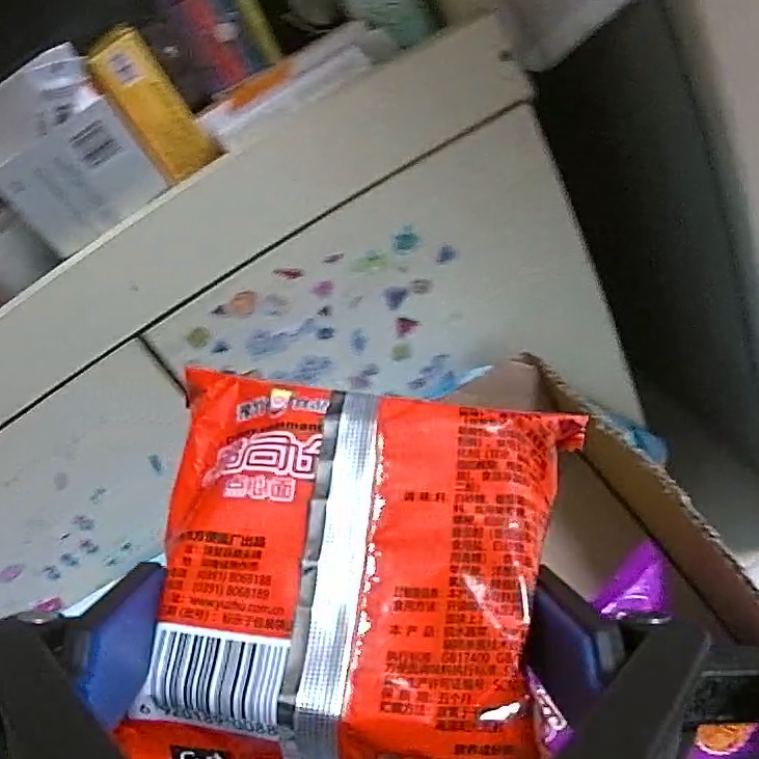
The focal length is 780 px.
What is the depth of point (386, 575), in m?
0.13
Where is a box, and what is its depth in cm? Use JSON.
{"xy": [64, 159], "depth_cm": 36.9}
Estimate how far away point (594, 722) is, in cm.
6.8
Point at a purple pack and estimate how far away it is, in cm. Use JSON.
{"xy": [641, 590], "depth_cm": 27.8}
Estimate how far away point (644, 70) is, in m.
0.42
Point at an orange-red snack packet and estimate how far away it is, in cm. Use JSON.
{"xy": [352, 548], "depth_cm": 12.8}
